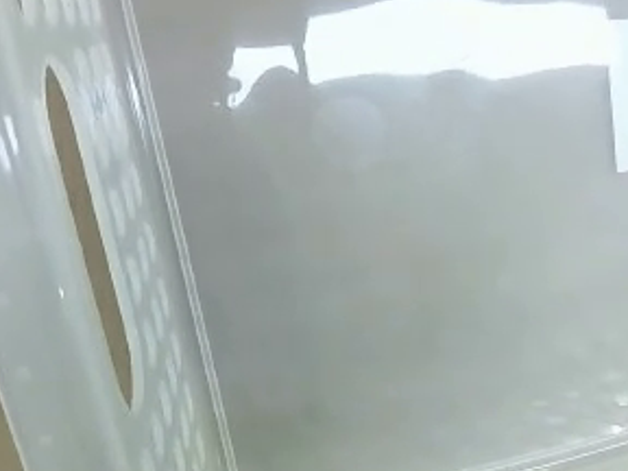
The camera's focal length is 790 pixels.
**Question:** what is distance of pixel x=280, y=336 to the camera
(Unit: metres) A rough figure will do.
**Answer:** I'd estimate 0.18 metres.

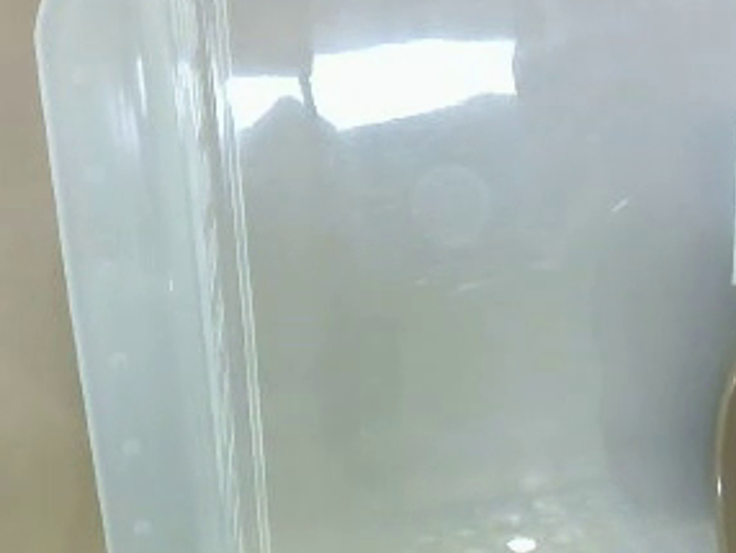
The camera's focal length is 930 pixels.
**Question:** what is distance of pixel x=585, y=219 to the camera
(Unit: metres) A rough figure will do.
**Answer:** I'd estimate 0.18 metres.

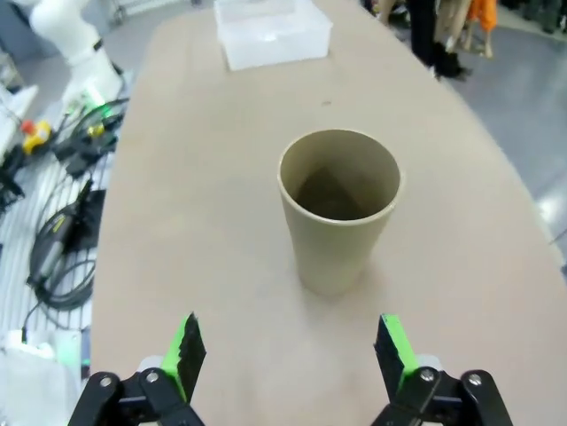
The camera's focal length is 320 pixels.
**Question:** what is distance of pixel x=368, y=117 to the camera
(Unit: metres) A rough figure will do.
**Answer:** I'd estimate 0.47 metres.

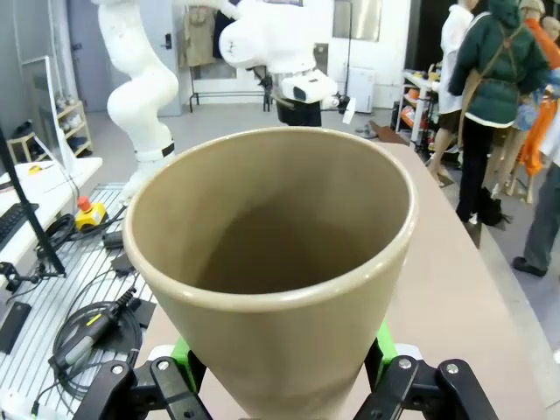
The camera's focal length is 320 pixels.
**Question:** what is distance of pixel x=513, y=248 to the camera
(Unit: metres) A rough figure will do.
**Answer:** I'd estimate 1.77 metres.

